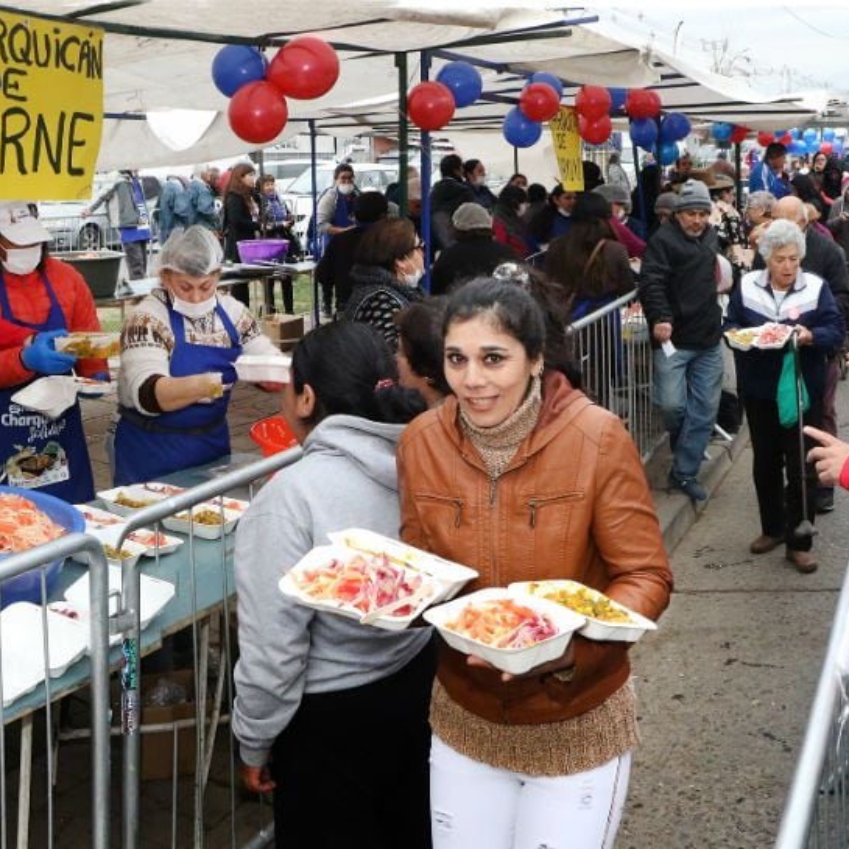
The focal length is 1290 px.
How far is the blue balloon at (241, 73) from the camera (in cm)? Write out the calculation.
Edges: (210, 70), (266, 70)
Real size ≈ 30.7 cm
Size in pixels = 266 − 210 = 56 px
Distance = focal length × real size ÷ size in pixels = 1290 × 30.7 ÷ 56 = 707.2 cm
